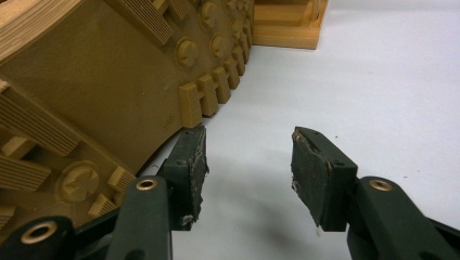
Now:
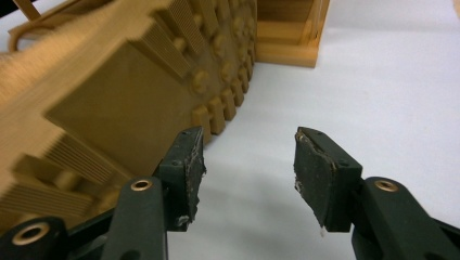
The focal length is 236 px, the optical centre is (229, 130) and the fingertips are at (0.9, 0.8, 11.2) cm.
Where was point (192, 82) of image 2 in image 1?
[177, 52]
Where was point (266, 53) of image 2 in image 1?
[264, 35]
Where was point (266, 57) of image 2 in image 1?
[264, 40]
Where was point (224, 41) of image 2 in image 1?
[213, 9]
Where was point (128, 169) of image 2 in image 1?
[104, 145]
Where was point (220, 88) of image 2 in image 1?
[211, 64]
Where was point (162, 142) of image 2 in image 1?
[144, 119]
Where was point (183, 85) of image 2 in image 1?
[167, 54]
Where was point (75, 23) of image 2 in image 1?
out of view
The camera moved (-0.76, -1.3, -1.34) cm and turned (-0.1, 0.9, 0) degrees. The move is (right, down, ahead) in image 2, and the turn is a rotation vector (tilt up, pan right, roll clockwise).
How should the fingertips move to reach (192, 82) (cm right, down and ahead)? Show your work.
Same point in image 1: (177, 52)
Lens distortion: small
Corrected for the turn = (177, 52) rotated by (0.1, -0.9, 0) degrees = (173, 51)
Parallax in y = 51 − 82 = -31 px
Pixels from centre = 51 − 130 = -79 px
Depth = (focal length × move down − pixels from centre × move ahead) / parallax = (236 × (-1.3) − (-79) × (-1.34)) / (-31) = (-306.8 − 105.86) / (-31) = -412.66 / (-31) = 13.3 cm
Right of the camera = (x − centre x) × depth / focal length = (192 − 229) × 13.3 / 236 = -2.1 cm
Down from the camera = (y − centre y) × depth / focal length = (82 − 130) × 13.3 / 236 = -2.7 cm
Offset = (right, down, depth) − fingertips = (-2.1, -2.7, 13.3) − (0.9, 0.8, 11.2) = (-3.0, -3.5, 2.1) cm
Between the fingers? no
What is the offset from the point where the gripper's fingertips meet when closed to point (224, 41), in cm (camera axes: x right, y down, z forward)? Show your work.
Same point in image 1: (213, 9)
Lens distortion: small
Corrected for the turn = (213, 9) rotated by (0.1, -0.9, 0) degrees = (209, 8)
Parallax in y = 8 − 41 = -33 px
Pixels from centre = 8 − 130 = -122 px
Depth = (focal length × move down − pixels from centre × move ahead) / parallax = (236 × (-1.3) − (-122) × (-1.34)) / (-33) = (-306.8 − 163.48) / (-33) = -470.28 / (-33) = 14.3 cm
Right of the camera = (x − centre x) × depth / focal length = (224 − 229) × 14.3 / 236 = -0.3 cm
Down from the camera = (y − centre y) × depth / focal length = (41 − 130) × 14.3 / 236 = -5.4 cm
Offset = (right, down, depth) − fingertips = (-0.3, -5.4, 14.3) − (0.9, 0.8, 11.2) = (-1.2, -6.2, 3.1) cm
Between the fingers? no
